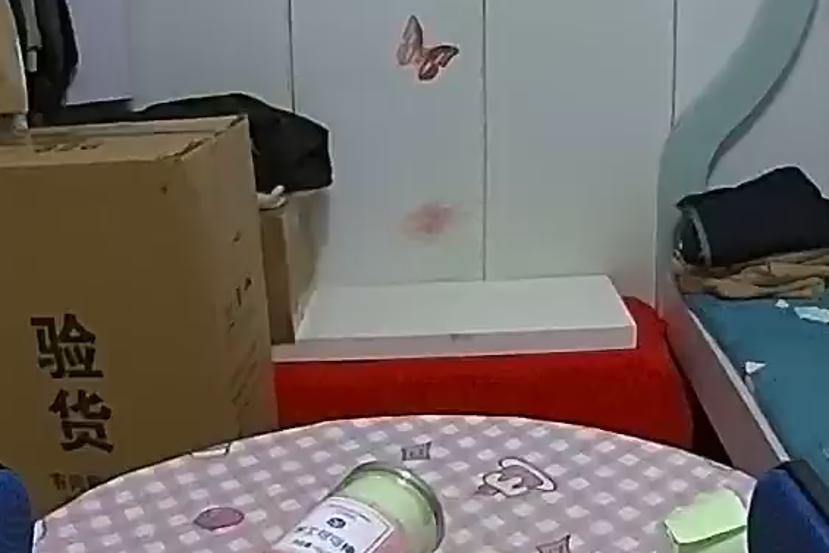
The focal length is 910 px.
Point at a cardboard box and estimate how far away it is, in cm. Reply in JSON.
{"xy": [286, 226], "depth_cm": 166.5}
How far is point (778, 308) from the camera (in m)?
1.555
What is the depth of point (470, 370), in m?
1.592
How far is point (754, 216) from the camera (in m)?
1.631
